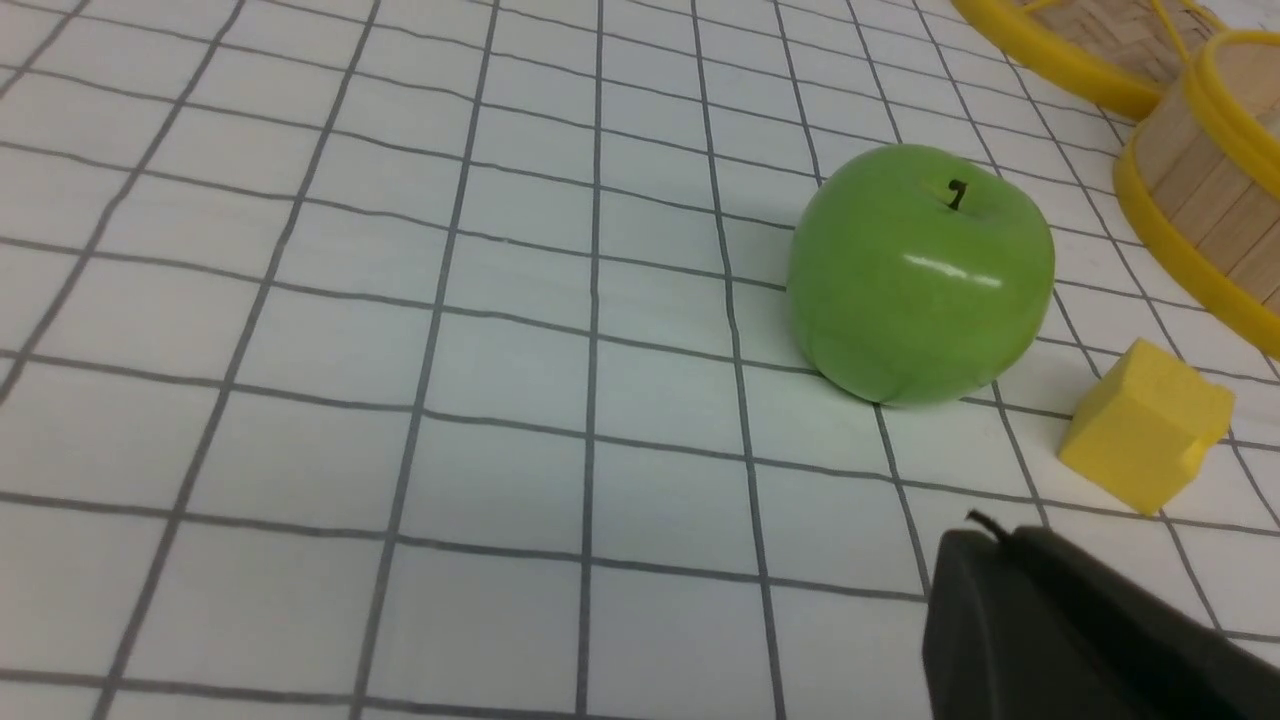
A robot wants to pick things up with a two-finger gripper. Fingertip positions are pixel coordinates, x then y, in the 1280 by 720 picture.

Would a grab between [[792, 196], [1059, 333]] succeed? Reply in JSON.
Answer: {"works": true}

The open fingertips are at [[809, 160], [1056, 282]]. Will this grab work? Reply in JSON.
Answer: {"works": false, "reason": "slips"}

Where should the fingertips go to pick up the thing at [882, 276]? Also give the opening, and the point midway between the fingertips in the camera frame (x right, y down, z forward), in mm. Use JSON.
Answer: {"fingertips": [[787, 203], [1054, 355]], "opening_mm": 90, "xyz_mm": [81, -28, 271]}

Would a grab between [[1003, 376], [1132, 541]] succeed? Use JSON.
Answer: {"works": false, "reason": "slips"}

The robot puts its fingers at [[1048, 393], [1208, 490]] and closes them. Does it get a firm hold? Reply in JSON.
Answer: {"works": true}

